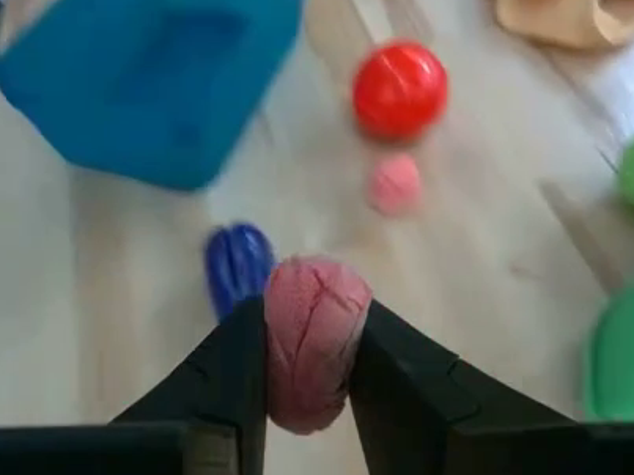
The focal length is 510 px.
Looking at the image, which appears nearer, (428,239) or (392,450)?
(392,450)

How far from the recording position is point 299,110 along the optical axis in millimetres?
328

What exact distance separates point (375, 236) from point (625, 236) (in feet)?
0.410

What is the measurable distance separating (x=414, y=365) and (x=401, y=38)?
332 mm

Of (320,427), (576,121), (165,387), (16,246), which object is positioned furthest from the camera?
(576,121)

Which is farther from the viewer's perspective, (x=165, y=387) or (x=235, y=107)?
(x=235, y=107)

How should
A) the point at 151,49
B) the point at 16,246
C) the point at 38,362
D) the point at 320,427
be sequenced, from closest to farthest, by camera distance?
the point at 320,427, the point at 38,362, the point at 16,246, the point at 151,49

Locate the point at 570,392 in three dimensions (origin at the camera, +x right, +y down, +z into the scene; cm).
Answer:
(10.8, 6.6, 23.1)

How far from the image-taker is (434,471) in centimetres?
6.8

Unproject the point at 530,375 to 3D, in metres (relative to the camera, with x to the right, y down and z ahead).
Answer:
(0.093, 0.060, 0.236)

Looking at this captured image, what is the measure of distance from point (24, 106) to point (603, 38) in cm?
34.7

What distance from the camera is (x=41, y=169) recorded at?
30.4cm

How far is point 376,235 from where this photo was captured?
0.908 feet

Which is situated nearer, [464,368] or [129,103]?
[464,368]

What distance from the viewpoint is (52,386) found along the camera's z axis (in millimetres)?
232

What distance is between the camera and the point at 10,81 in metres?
0.259

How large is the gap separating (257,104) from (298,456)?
205 millimetres

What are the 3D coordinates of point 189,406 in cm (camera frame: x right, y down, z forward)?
(-1.5, 2.0, 6.1)

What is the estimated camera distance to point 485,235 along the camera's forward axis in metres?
0.276

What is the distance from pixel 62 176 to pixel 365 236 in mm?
187

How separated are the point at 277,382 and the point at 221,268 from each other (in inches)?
5.68

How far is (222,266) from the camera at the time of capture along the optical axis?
9.12 inches

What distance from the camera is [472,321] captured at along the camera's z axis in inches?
9.81
